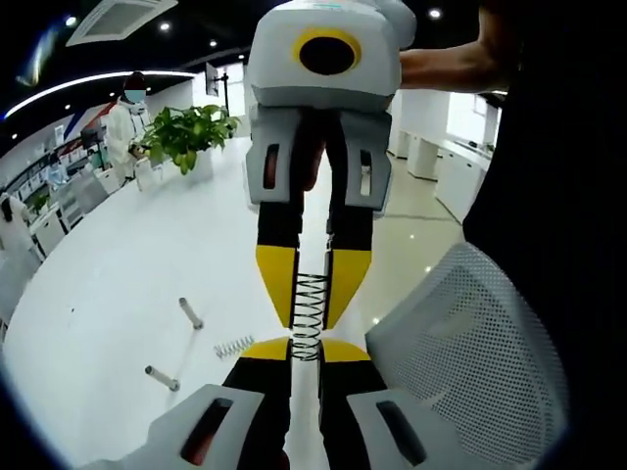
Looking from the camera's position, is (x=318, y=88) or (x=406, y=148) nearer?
(x=318, y=88)

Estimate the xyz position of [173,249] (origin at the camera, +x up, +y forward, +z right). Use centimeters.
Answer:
(-1.1, 38.4, -29.3)

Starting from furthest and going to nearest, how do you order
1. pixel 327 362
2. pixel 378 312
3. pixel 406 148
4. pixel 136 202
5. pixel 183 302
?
1. pixel 406 148
2. pixel 378 312
3. pixel 136 202
4. pixel 183 302
5. pixel 327 362

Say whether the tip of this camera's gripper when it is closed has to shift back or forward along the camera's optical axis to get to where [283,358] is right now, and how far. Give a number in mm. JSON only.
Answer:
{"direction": "back", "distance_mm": 35}

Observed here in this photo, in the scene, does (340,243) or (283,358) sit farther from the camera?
(340,243)

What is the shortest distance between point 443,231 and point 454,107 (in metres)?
3.597

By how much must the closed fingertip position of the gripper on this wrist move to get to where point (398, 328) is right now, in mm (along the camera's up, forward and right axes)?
(-38, 91, 99)

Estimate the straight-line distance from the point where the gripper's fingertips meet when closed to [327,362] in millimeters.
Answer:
39

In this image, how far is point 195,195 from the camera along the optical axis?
609mm

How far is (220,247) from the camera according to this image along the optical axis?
39.1 cm

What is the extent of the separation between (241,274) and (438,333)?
0.296m

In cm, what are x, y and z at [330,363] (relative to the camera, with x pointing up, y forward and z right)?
(-5.1, 7.7, 0.9)

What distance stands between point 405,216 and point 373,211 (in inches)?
89.38

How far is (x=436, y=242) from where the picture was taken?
173.9 centimetres

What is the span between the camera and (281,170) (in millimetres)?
105

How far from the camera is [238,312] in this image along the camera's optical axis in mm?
272

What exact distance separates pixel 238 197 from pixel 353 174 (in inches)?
20.96

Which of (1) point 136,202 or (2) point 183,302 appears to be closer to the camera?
(2) point 183,302

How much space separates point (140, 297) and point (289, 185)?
358 mm

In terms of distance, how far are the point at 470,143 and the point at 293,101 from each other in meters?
5.558

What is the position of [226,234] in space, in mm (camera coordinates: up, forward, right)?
(20, 426, -177)

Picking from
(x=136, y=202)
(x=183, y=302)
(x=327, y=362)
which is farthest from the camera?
(x=136, y=202)

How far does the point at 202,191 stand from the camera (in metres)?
0.636

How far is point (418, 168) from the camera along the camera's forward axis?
9.761 feet

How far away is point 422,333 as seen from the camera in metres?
0.177

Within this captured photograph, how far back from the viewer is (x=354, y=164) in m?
0.106

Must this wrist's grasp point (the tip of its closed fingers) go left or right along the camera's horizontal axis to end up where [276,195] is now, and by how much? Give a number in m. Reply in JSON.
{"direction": "left", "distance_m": 0.020}
